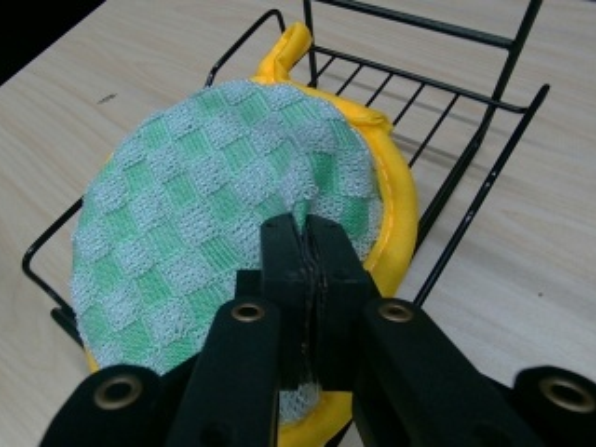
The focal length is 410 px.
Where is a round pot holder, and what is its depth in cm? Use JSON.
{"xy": [263, 149], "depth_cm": 12.5}
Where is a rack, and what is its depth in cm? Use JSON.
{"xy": [423, 151], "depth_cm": 22.5}
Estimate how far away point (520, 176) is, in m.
0.206
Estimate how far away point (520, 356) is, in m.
0.165
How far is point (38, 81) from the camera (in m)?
0.340
